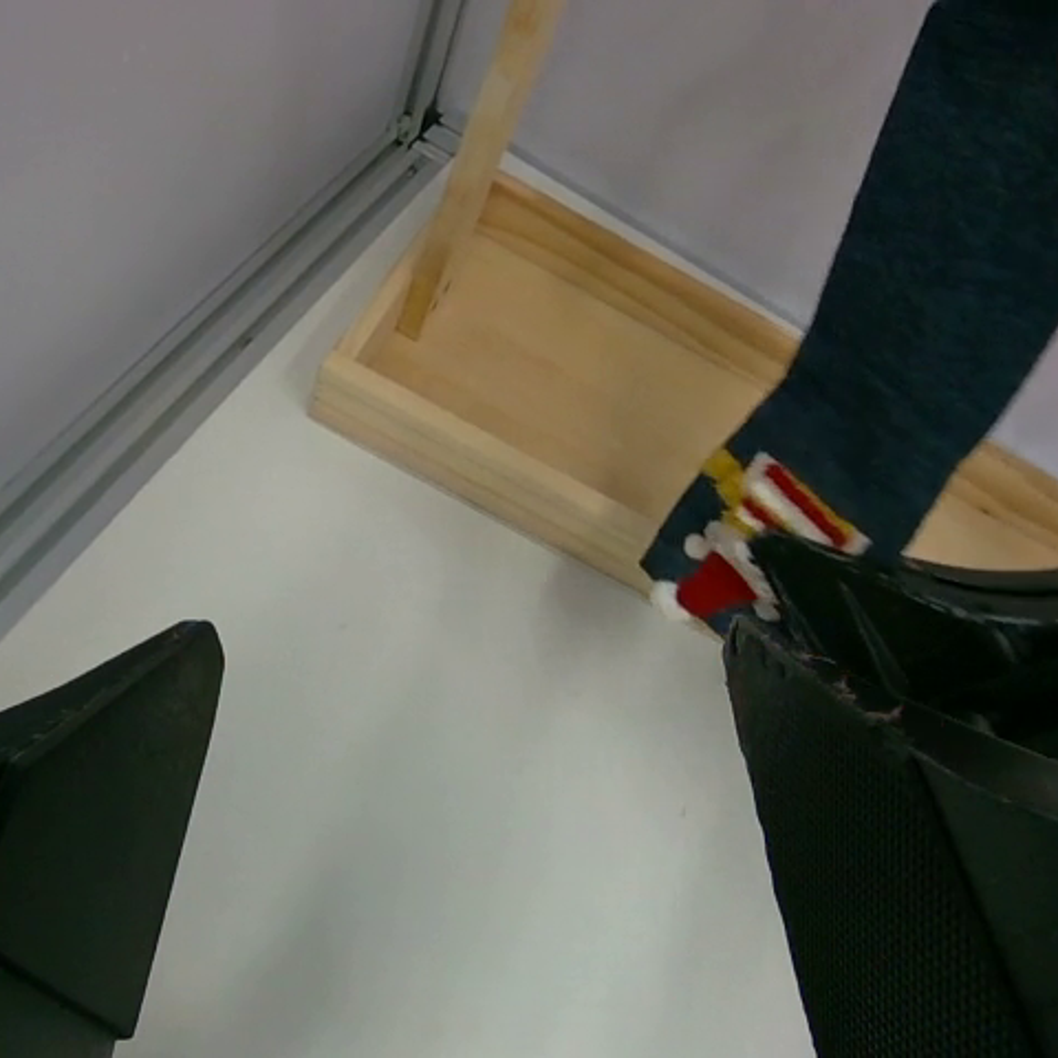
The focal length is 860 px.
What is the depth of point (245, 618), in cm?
45.8
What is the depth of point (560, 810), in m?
0.454
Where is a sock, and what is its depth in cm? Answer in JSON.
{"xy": [992, 199], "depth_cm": 25.2}
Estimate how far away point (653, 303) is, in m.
0.637
